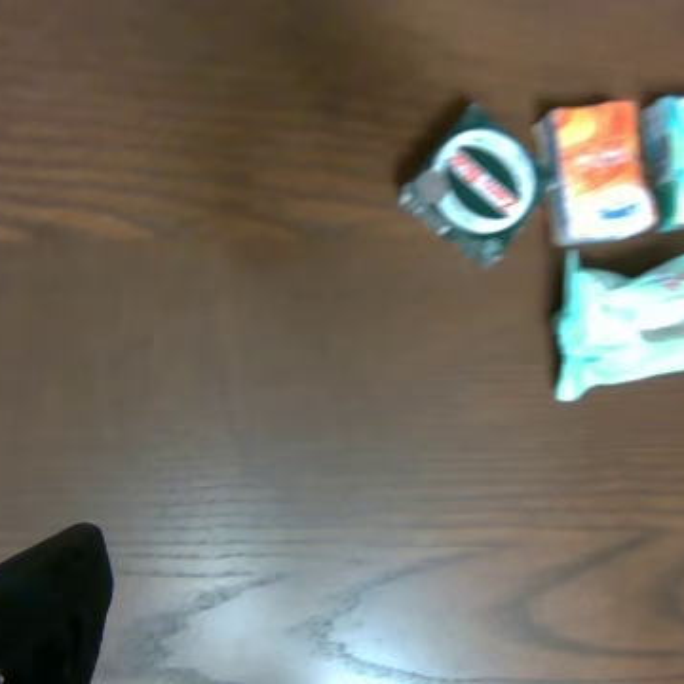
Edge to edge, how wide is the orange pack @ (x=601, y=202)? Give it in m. The orange pack @ (x=601, y=202) has a width of 0.052m.
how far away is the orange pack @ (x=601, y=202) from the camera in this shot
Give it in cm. The camera sees the orange pack @ (x=601, y=202) at a depth of 33.4cm.
